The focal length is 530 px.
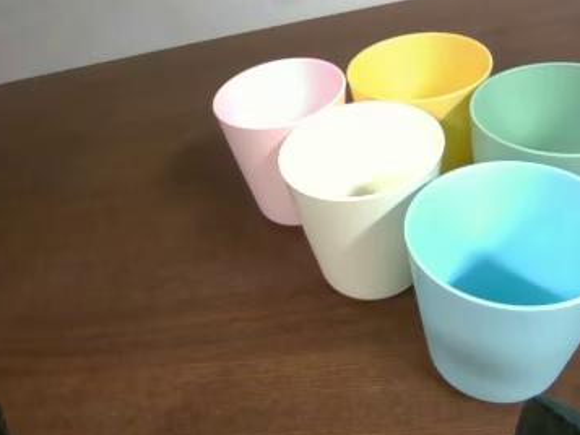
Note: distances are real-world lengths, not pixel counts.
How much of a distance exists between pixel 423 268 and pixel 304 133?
4.50 inches

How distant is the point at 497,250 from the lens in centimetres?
24.7

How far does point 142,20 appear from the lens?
597 millimetres

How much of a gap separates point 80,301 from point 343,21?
0.396m

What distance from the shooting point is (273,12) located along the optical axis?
58.9 cm

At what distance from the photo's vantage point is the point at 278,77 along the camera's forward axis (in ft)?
1.093

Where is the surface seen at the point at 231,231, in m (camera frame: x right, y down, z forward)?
(-0.039, 0.009, 0.352)

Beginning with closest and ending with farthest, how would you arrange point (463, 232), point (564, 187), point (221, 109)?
point (564, 187) → point (463, 232) → point (221, 109)

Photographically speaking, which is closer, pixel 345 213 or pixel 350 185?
pixel 345 213

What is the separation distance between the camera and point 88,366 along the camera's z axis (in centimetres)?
29.0

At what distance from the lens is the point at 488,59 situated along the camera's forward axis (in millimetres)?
289

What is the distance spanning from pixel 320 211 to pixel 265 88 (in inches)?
5.00

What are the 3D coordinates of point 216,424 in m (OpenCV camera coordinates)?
(-0.035, 0.100, 0.249)

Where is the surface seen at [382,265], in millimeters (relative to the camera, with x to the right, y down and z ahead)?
(45, 24, 261)

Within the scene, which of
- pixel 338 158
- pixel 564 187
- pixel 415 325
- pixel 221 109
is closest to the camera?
pixel 564 187

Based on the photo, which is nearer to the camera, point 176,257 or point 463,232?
point 463,232

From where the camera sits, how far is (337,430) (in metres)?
0.235

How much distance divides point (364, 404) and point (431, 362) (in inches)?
1.52

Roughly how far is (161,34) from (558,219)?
50.9cm

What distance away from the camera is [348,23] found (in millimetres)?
562

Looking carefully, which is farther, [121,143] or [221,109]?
[121,143]

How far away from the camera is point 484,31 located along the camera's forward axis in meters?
0.487

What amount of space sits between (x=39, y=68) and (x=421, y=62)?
1.633 ft
